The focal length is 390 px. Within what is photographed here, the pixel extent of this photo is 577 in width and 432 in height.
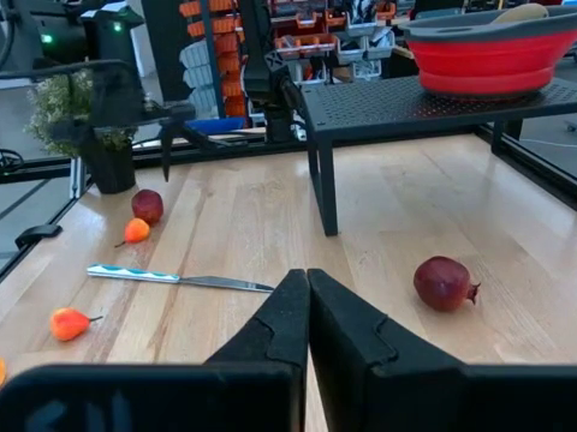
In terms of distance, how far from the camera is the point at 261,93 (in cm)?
68.4

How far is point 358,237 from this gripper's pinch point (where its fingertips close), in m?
0.38

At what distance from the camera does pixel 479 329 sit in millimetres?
336

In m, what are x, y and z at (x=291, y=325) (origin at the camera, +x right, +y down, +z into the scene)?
(0.000, 0.020, 0.070)

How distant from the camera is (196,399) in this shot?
0.03 m

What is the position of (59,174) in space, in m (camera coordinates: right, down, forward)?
(-0.455, -0.083, 0.741)

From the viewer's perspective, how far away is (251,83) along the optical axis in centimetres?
68.0

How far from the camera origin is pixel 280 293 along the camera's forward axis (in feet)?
0.29

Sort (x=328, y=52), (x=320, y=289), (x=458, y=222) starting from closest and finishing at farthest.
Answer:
(x=320, y=289)
(x=458, y=222)
(x=328, y=52)

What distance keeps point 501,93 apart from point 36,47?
1.642ft

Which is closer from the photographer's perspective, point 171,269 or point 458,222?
point 171,269

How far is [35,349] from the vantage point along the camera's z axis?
35.1 centimetres

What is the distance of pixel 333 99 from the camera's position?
20.69 inches

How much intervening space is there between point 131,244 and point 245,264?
171 mm

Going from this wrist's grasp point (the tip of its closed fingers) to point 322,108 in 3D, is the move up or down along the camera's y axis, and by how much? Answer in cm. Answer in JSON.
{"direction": "up", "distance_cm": 15.4}

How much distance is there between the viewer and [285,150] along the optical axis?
75.4cm

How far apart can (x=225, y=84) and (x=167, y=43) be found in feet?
6.63

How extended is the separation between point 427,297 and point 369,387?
319mm

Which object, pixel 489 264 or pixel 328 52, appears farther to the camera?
pixel 328 52

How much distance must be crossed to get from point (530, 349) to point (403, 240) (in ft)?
0.58

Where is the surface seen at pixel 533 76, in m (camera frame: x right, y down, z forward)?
(0.258, -0.148, 0.421)

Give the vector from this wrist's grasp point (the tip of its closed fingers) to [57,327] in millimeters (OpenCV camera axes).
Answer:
(-222, 86, 240)

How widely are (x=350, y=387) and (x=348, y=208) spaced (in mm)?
484

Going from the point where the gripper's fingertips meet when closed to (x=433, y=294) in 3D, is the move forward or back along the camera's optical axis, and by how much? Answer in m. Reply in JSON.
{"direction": "forward", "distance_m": 0.237}

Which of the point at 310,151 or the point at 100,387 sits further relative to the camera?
the point at 310,151

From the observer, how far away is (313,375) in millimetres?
306

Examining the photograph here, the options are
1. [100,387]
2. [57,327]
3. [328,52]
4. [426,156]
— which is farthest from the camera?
[328,52]
